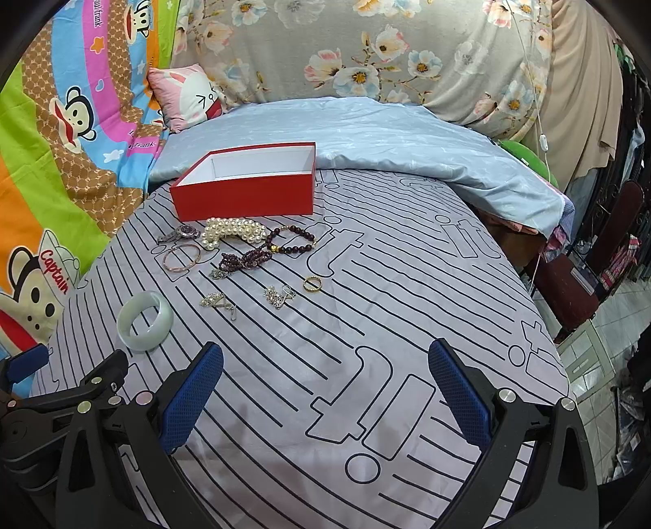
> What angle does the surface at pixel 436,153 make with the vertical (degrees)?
About 87 degrees
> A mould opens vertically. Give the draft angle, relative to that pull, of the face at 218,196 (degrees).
About 1 degree
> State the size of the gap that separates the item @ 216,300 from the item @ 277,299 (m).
About 0.03 m
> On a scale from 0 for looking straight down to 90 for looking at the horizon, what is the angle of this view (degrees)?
About 47 degrees
